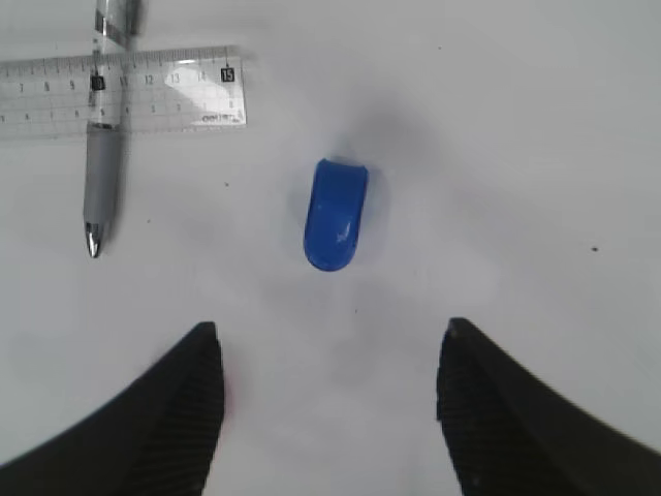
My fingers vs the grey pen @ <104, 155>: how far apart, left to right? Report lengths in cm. 8.6 cm left, more or less.
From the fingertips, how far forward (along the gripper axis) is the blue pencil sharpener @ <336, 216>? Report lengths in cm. 6.3 cm or so.
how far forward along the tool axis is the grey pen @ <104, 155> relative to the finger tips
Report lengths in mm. 98 mm or so.
